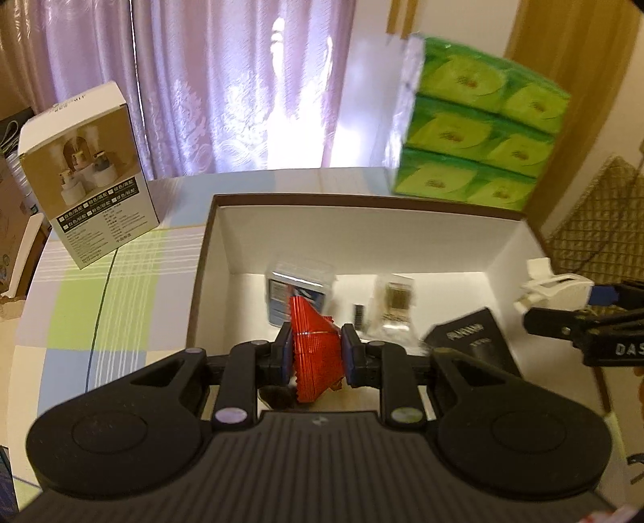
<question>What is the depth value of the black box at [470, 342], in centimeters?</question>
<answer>26.1 cm</answer>
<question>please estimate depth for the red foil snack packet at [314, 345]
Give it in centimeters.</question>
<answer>12.8 cm</answer>
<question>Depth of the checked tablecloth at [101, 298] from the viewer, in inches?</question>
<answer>11.3 in</answer>
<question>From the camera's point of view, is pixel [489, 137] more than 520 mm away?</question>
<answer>no</answer>
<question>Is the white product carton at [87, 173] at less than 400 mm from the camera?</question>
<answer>yes</answer>
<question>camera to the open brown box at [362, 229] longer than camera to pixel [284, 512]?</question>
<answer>yes</answer>
